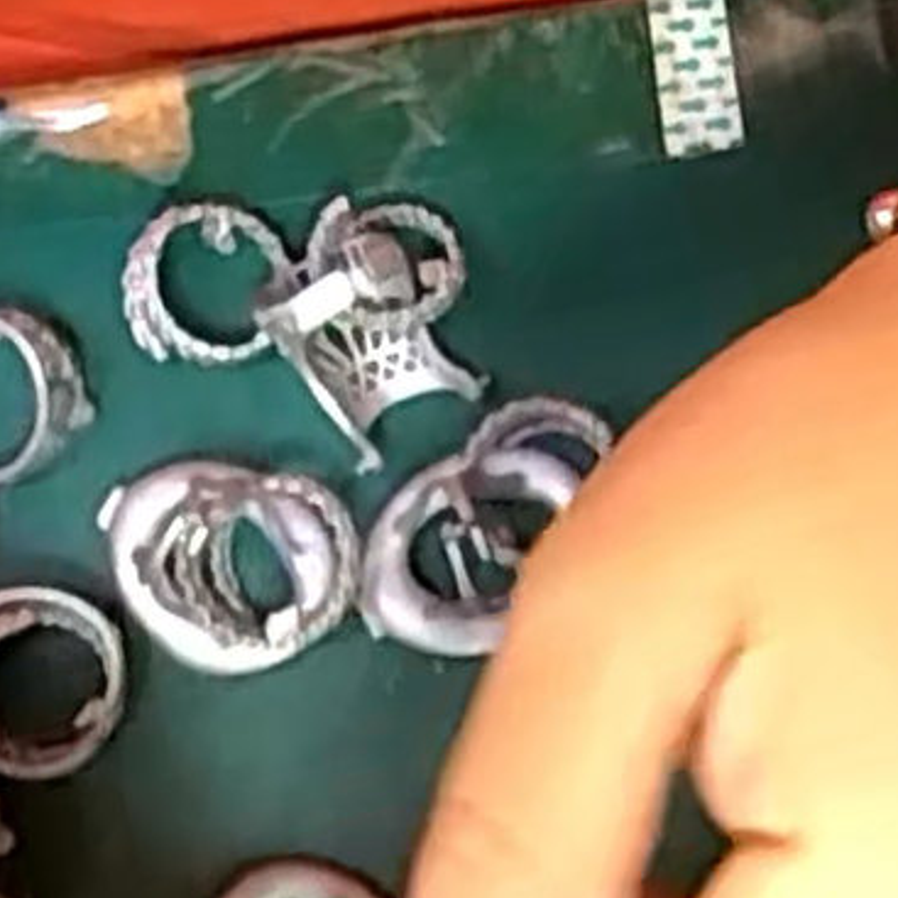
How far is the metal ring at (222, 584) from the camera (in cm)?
26.4
